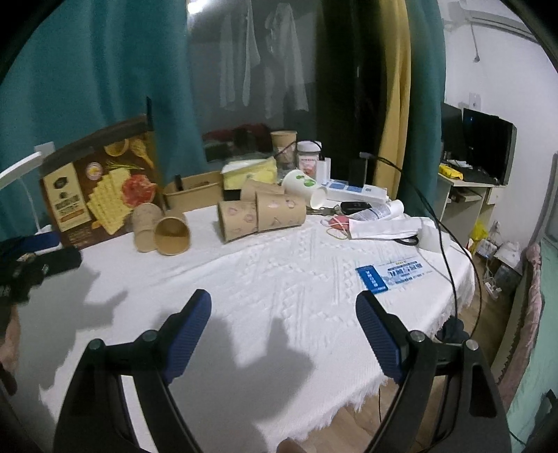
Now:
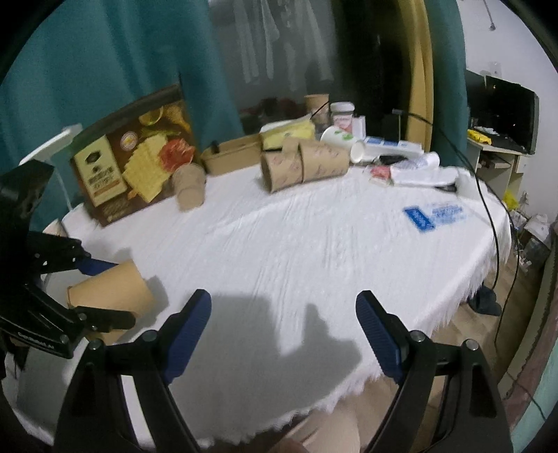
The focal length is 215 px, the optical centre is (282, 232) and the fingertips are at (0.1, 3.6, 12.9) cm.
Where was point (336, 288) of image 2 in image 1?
[277, 354]
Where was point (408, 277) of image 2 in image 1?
[350, 347]
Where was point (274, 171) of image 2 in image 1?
[228, 222]
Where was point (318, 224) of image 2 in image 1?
[267, 283]
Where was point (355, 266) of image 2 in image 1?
[298, 333]
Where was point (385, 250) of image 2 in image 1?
[331, 315]
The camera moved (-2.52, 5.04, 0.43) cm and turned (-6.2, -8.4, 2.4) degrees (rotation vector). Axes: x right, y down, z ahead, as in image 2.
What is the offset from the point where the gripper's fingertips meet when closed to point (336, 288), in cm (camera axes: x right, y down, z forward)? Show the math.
In image 1: (277, 354)
Lens distortion: too large to triangulate
Depth ≈ 20.8 cm
Right of the camera ≈ 5.5 cm
Down from the camera ≈ 5.6 cm
Offset = (right, down, depth) - fingertips = (5.5, 5.6, 20.8) - (0.1, 3.6, 12.9) = (5.4, 2.0, 7.9) cm
Between the fingers? no
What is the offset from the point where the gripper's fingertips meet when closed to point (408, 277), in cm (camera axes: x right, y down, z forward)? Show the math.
In image 1: (350, 347)
Lens distortion: too large to triangulate
Depth ≈ 19.6 cm
Right of the camera ≈ 13.4 cm
Down from the camera ≈ 4.8 cm
Offset = (right, down, depth) - fingertips = (13.4, 4.8, 19.6) - (0.1, 3.6, 12.9) = (13.3, 1.2, 6.7) cm
Between the fingers? no
